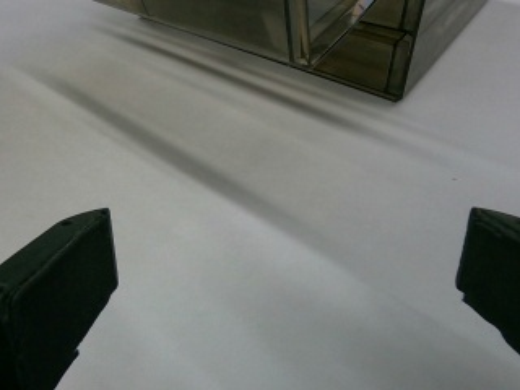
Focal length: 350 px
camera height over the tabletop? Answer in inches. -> It's 5.0 in up.
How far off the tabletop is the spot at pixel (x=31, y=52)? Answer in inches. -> Its height is 0.0 in.
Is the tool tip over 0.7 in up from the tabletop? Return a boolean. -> True.
